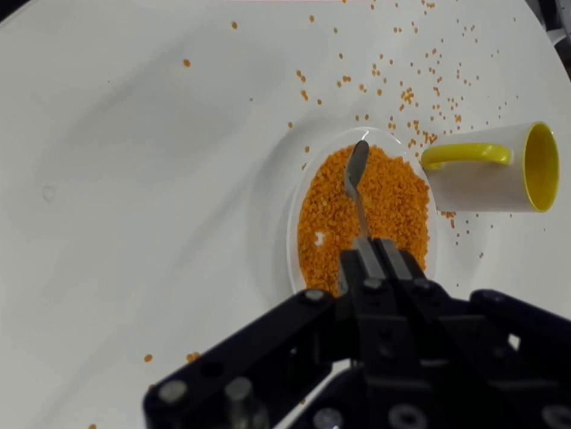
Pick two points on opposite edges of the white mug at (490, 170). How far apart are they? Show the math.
Real size ≈ 7.6 cm
Edges: (485, 130), (497, 211)
Apparent size = √((497 - 485)² + (211 - 130)²) = 82 px
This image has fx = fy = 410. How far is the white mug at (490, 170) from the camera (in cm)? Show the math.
Depth = focal length · real size / apparent size = 410 · 7.6 / 82 = 38.0 cm
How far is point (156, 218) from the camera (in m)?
0.240
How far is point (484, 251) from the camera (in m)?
0.490
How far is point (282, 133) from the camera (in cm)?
30.1
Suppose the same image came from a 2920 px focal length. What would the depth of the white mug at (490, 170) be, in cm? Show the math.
Depth = focal length · real size / apparent size = 2920 · 7.6 / 82 = 270.6 cm
